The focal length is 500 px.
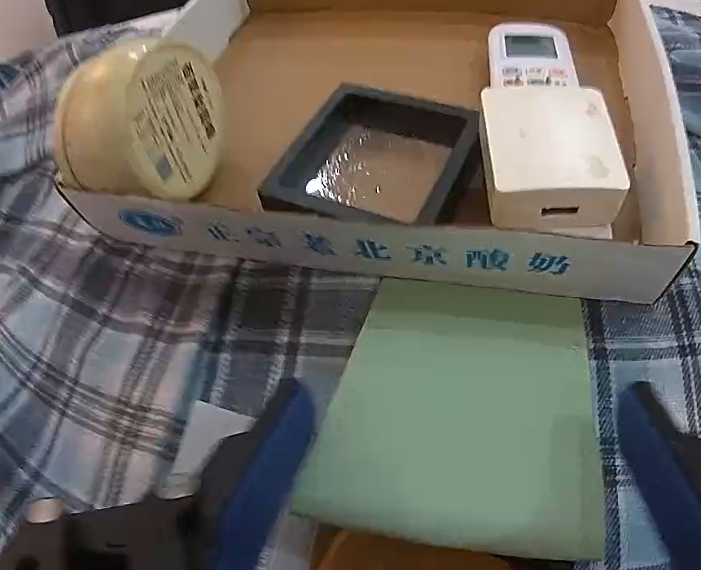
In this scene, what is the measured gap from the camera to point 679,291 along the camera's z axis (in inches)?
5.88

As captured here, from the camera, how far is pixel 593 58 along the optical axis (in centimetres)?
21.5

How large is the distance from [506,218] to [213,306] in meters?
0.109

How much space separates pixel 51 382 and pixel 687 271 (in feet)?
0.838

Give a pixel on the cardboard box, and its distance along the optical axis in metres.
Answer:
[658, 135], 0.153 metres

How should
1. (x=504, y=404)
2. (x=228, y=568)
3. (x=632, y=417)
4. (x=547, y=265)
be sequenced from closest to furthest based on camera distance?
(x=228, y=568) < (x=632, y=417) < (x=504, y=404) < (x=547, y=265)

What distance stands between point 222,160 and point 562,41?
0.170m

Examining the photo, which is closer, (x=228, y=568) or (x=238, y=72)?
(x=228, y=568)

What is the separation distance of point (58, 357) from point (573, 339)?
0.200 m

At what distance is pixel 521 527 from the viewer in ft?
0.305

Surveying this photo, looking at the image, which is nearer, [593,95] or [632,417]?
[632,417]

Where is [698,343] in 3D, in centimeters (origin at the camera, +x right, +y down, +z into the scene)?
(11.5, 2.2, 13.8)

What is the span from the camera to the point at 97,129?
0.531ft

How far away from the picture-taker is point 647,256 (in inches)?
4.99

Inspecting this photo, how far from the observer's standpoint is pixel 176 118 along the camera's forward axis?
18.0 cm

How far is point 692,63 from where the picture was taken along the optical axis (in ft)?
0.610

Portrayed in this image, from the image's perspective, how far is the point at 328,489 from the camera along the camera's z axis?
0.348ft

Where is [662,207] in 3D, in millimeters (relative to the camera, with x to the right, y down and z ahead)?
(104, -26, 143)
